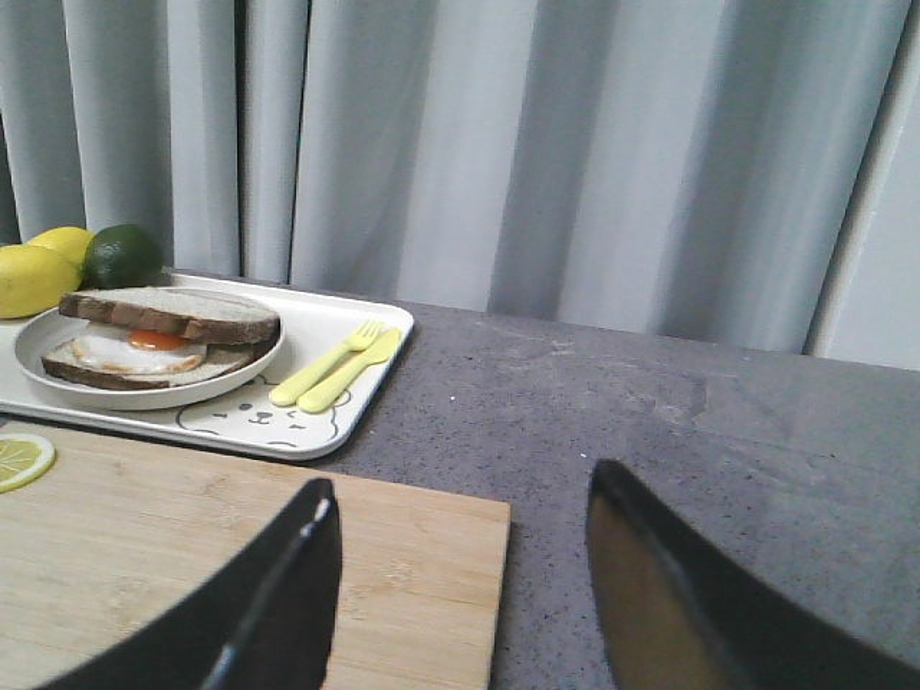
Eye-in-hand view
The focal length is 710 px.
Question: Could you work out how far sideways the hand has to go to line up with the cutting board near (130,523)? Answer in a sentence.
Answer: The lateral move that lines the hand up with the cutting board near (130,523) is 17.9 centimeters to the left.

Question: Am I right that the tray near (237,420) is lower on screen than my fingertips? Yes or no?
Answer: No.

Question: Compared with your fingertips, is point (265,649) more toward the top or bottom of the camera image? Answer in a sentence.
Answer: Point (265,649) is closer to the bottom edge than the fingertips.

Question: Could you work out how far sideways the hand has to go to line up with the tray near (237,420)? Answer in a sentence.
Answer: The lateral move that lines the hand up with the tray near (237,420) is 16.3 centimeters to the left.

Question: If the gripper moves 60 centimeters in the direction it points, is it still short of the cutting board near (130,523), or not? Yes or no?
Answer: no

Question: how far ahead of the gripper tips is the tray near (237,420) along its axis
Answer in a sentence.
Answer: The tray near (237,420) lies ahead of the gripper tips, along the gripper axis, by 35.7 centimeters.

